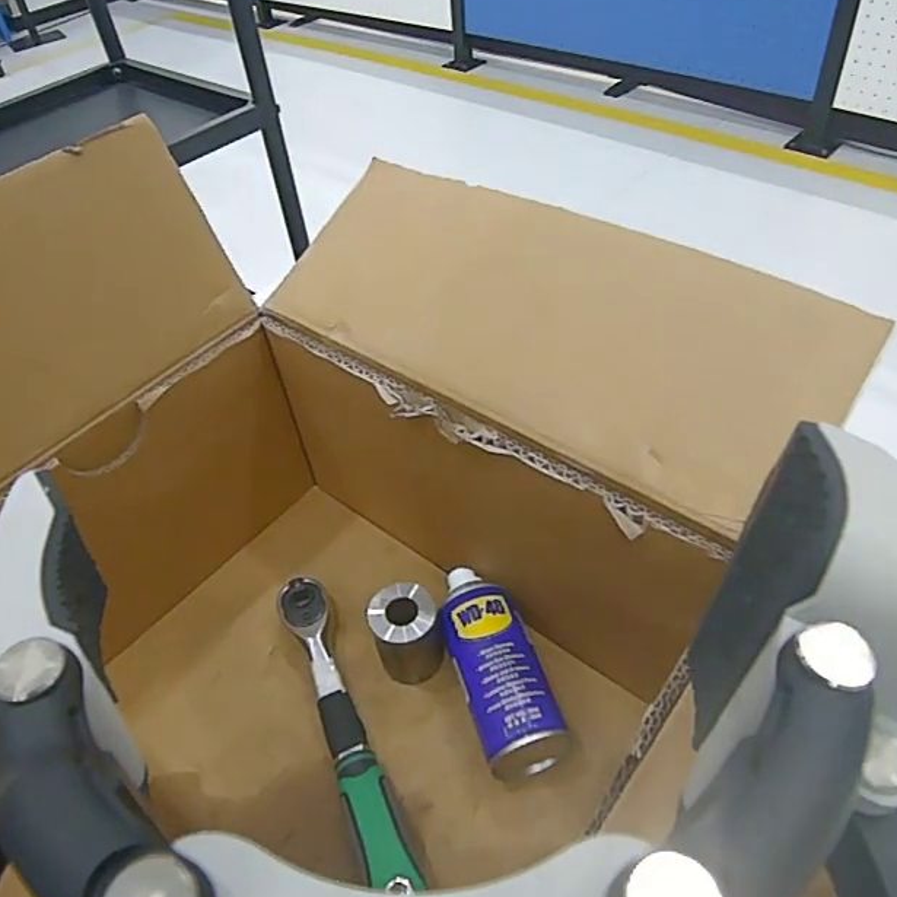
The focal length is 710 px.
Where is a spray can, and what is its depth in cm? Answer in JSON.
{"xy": [506, 689], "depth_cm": 34.8}
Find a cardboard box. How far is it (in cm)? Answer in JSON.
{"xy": [533, 395], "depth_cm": 32.2}
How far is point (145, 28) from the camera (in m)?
3.291
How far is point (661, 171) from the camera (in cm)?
210.5
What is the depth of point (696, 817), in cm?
6.6
